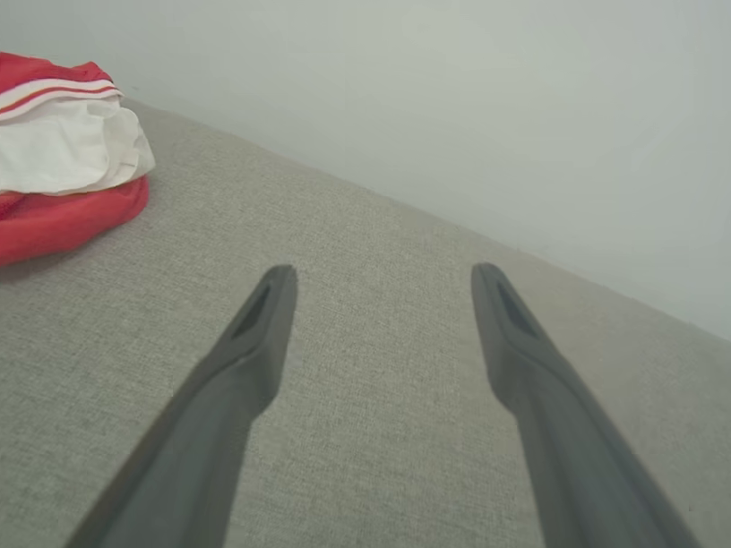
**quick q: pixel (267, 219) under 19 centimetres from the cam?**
Nope.

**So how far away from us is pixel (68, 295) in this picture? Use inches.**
9.6 inches.

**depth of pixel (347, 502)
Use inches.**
8.2 inches.

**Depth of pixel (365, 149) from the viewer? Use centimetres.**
61.4 centimetres.

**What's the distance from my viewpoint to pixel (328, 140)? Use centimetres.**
61.7 centimetres.

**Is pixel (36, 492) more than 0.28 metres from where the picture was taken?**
Nope.

